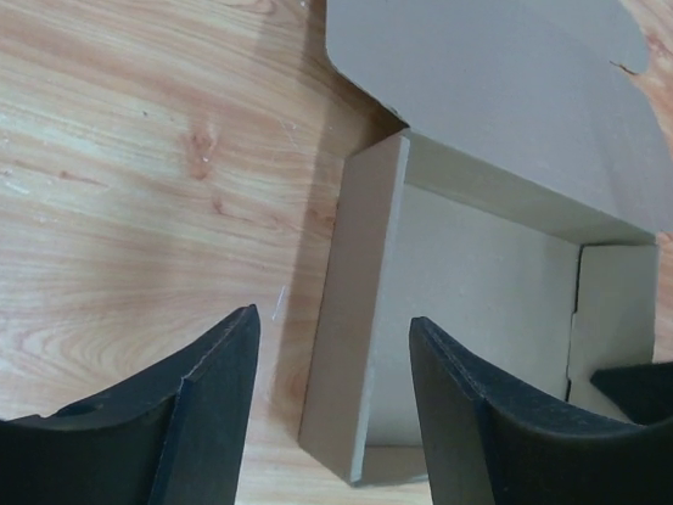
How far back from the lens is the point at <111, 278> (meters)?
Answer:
0.24 meters, roughly.
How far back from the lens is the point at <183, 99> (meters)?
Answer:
0.26 meters, roughly.
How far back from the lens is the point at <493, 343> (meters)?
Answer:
0.36 meters, roughly.
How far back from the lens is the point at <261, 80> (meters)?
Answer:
0.28 meters, roughly.
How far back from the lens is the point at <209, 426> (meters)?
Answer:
0.10 meters, roughly.
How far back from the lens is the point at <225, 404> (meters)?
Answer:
0.11 meters, roughly.
